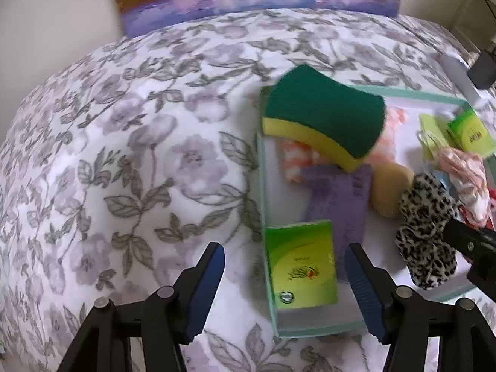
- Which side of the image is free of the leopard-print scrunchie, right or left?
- left
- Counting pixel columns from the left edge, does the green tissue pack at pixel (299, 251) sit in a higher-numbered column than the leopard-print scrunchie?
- no
